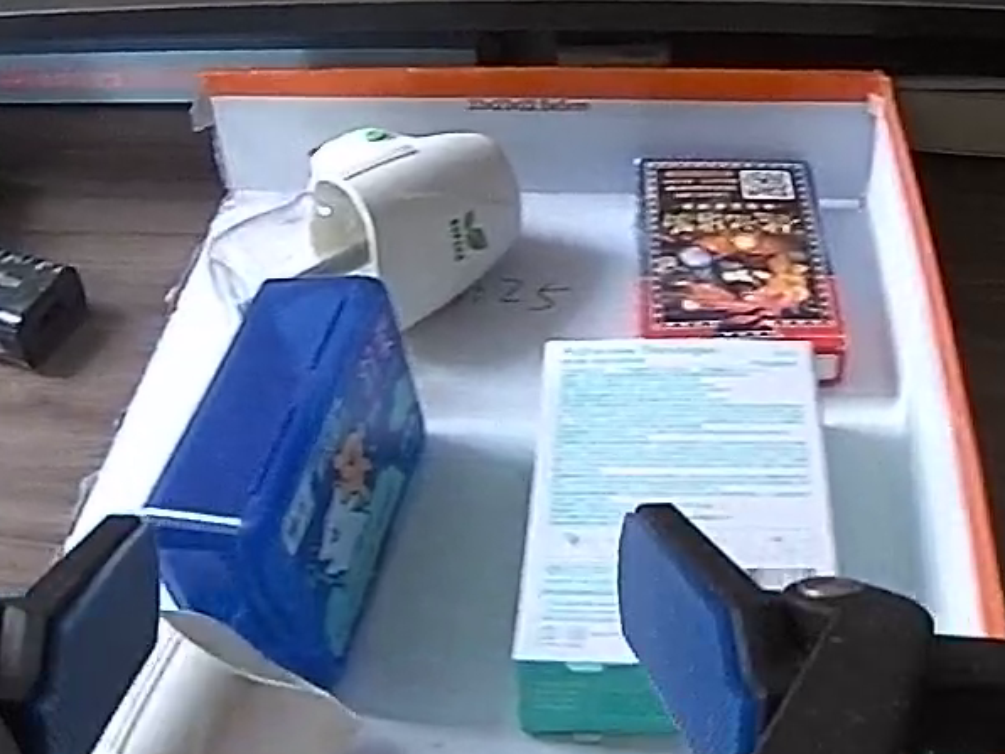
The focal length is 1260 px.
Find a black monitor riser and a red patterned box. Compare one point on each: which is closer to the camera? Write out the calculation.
Black monitor riser: pixel (478, 24), depth ~ 39.4 cm
Red patterned box: pixel (739, 260), depth ~ 35.4 cm
Compare the depths: 35.4 < 39.4
Closer to the camera: red patterned box
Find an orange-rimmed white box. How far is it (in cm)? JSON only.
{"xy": [931, 338], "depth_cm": 29.0}
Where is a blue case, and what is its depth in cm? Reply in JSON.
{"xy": [307, 463], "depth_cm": 26.8}
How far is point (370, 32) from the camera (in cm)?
40.4
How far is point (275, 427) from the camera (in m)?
0.269
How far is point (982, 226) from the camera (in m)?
0.383
